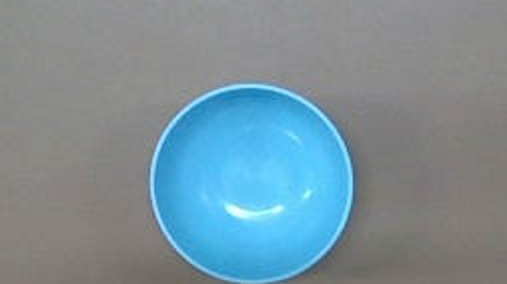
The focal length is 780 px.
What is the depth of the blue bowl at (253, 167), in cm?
52.3
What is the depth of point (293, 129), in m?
0.53
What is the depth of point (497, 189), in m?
0.56
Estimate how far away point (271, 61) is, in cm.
54.9
